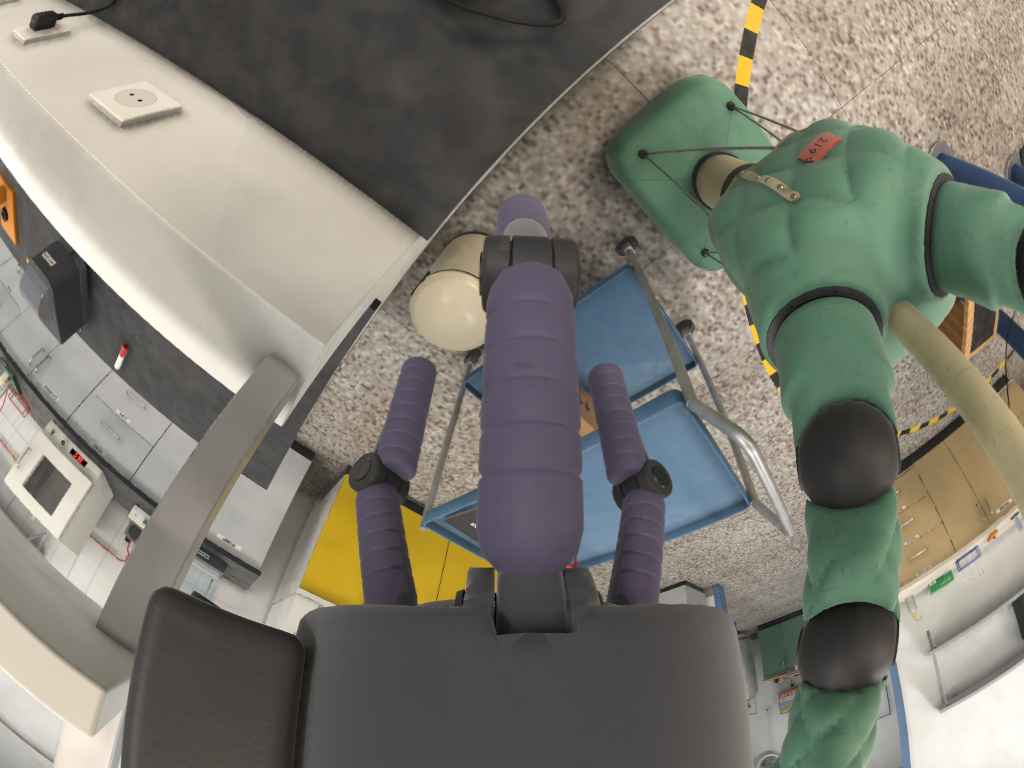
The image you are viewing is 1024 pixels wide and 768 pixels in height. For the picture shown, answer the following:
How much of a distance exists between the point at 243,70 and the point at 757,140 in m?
1.13

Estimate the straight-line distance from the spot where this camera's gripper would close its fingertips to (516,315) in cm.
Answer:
7.7

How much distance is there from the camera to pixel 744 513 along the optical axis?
2.16 meters

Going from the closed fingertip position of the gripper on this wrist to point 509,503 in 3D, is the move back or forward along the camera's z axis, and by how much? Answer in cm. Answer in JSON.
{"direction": "back", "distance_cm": 8.7}

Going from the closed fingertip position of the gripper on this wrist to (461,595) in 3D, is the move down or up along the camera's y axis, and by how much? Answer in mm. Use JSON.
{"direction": "down", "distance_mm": 40}

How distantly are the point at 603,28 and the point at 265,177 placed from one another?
1.133 feet

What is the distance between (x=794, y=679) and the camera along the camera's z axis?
3339 millimetres

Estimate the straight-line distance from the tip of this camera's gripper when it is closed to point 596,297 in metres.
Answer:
1.06

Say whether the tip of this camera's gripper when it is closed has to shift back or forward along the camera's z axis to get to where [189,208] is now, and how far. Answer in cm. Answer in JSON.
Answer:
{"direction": "forward", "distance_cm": 7.3}

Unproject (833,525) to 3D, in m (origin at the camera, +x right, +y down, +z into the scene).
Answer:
(0.289, 0.127, 0.252)

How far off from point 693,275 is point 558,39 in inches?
45.67

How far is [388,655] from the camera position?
3.4 centimetres

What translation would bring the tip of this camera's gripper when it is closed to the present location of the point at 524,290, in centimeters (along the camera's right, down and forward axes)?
(0.1, 0.0, -7.5)

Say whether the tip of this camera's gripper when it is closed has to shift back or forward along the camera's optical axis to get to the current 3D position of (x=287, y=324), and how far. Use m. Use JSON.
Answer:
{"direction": "forward", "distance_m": 0.103}

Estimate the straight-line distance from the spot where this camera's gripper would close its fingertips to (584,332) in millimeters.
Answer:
1118

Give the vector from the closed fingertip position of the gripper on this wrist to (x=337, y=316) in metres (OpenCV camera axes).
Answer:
(-0.128, -0.035, 0.133)

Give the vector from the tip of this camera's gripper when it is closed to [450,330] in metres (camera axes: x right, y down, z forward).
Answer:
(-0.168, -0.132, 0.919)

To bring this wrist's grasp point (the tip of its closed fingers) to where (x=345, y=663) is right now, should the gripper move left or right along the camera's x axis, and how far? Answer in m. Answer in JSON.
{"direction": "left", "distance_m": 0.020}

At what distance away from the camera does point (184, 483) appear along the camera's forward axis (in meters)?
0.16

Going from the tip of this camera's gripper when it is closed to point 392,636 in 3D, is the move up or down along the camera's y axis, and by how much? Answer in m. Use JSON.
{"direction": "down", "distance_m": 0.041}
